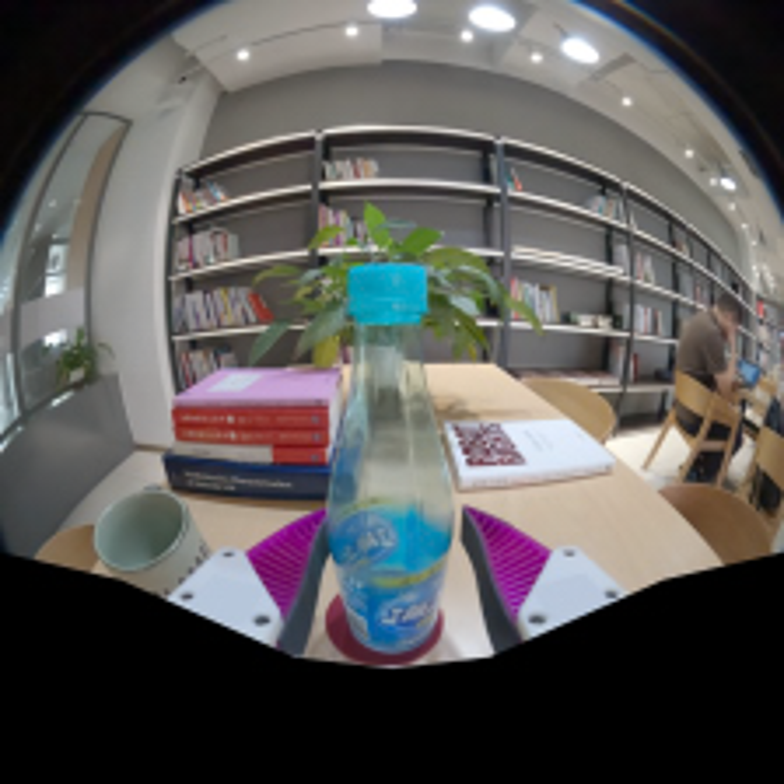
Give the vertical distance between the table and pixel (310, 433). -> Its height is 8.4 cm.
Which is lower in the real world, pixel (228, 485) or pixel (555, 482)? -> It's pixel (555, 482).
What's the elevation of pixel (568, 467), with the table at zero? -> Its height is 1.7 cm.
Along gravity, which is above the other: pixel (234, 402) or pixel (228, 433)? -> Pixel (234, 402) is higher.
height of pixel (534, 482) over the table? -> Its height is 0.0 cm.
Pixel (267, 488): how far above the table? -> It's 2.2 cm up.
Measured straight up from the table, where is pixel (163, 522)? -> Its height is 6.4 cm.
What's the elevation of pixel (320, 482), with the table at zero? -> Its height is 3.3 cm.
